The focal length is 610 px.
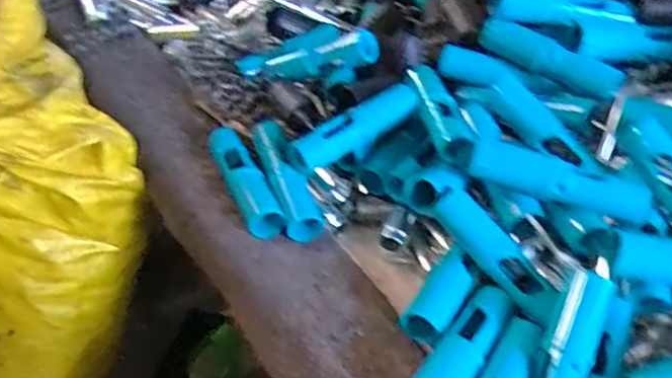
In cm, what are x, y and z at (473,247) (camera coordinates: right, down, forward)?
(10.0, 4.4, 46.4)

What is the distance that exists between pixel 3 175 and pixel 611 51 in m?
0.552

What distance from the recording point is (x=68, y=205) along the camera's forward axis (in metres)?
0.577

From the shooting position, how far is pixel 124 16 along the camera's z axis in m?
0.733

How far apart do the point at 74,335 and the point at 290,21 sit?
0.424 m

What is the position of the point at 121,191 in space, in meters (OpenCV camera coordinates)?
(-0.204, 0.002, 0.567)

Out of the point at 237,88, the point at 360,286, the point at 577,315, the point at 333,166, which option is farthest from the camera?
the point at 237,88

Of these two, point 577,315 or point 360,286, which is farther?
point 360,286

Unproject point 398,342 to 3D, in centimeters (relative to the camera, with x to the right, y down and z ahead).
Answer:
(4.3, 11.0, 43.7)

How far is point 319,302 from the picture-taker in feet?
1.501

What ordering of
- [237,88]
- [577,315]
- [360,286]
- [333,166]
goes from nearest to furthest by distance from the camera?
[577,315], [360,286], [333,166], [237,88]

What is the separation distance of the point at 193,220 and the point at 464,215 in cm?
22.3

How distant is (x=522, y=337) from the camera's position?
0.432 m

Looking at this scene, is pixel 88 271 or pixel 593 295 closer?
pixel 593 295

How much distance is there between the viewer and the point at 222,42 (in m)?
0.692

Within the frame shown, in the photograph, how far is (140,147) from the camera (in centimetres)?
57.6

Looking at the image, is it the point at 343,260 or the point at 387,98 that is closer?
the point at 343,260

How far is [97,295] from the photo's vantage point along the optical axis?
0.628m

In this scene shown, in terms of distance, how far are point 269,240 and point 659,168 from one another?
301 mm

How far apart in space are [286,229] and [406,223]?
103 millimetres

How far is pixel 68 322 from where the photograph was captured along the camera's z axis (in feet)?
2.068

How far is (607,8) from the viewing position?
57.5 centimetres

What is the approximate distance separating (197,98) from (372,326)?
305 mm
